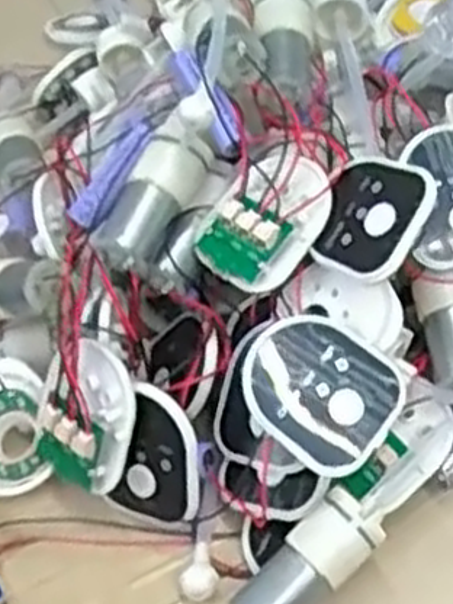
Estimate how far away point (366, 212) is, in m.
0.399
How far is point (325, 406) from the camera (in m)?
0.387
